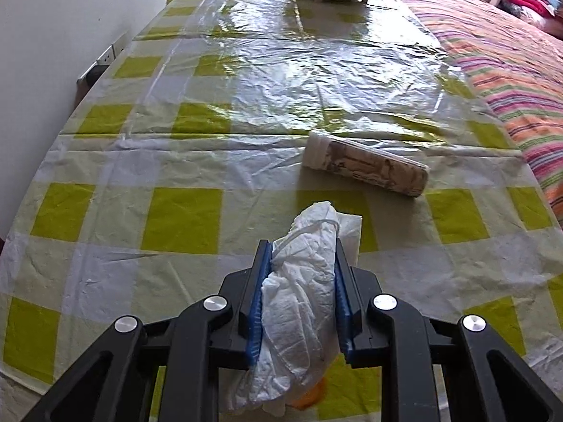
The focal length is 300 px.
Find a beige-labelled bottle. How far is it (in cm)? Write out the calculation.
Pixel: (327, 153)
Opposite edges: (306, 146), (426, 182)
Size in the image = √((426 − 306)² + (182 − 146)²) = 125 px
Actual size ≈ 10.1 cm
Distance from the camera = focal length × actual size / size in the image = 300 × 10.1 / 125 = 24.2 cm
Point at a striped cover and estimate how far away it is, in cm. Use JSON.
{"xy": [530, 59], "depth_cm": 60.3}
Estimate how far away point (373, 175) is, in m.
0.23
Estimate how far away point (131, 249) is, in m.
0.18
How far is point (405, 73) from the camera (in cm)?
39.5
